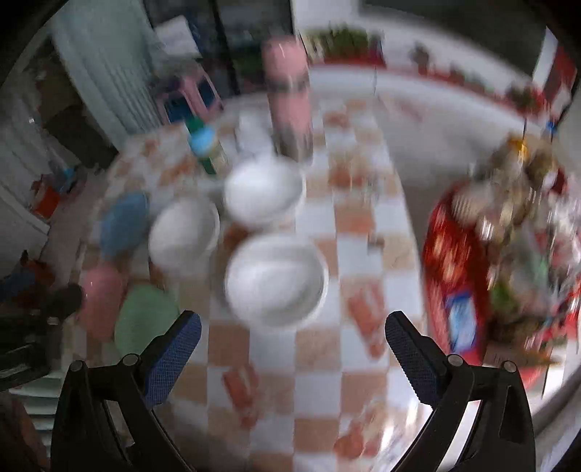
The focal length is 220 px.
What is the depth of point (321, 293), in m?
0.267
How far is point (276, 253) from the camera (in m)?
0.316
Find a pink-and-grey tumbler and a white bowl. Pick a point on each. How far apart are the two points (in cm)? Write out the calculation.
Pink-and-grey tumbler: at (287, 110), depth: about 28.4 cm
White bowl: at (277, 276), depth: about 32.0 cm
Gap in the image plane: about 24.3 cm
Depth gap = 32.0 - 28.4 = 3.6 cm
Distance = sqrt(gap in the image plane^2 + depth gap^2) = sqrt(24.3^2 + 3.6^2) = 24.6 cm
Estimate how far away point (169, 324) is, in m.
0.301
